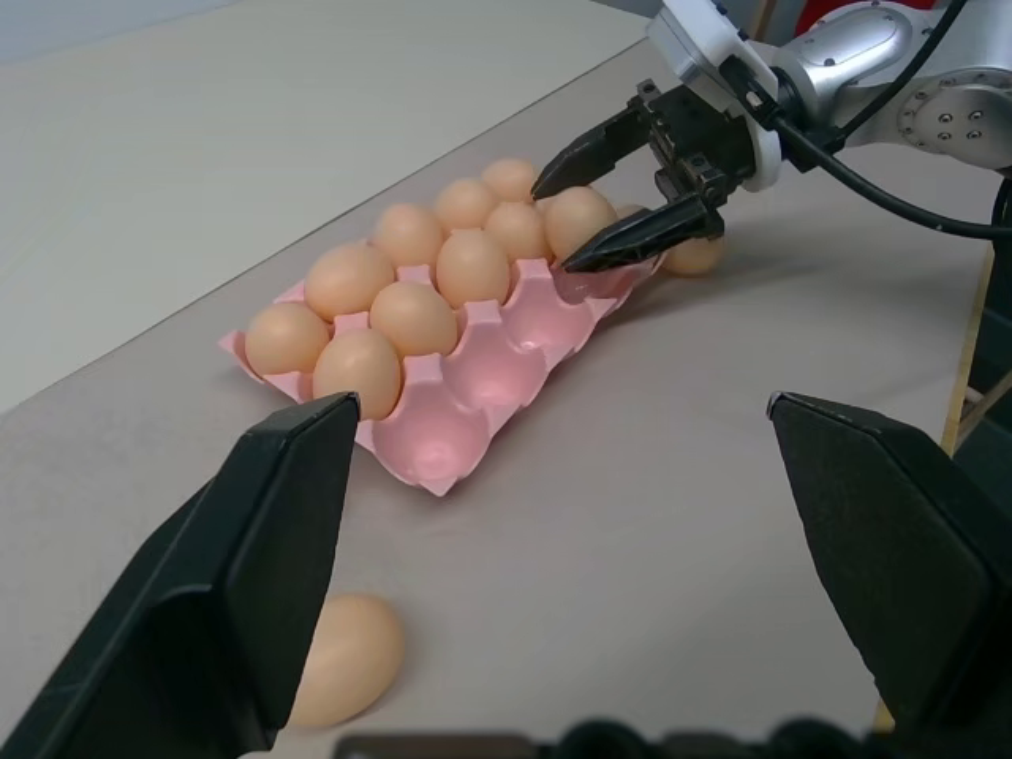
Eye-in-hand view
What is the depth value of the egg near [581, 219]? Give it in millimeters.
Roughly 326 millimeters.
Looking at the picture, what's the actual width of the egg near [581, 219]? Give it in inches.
Roughly 1.5 inches.
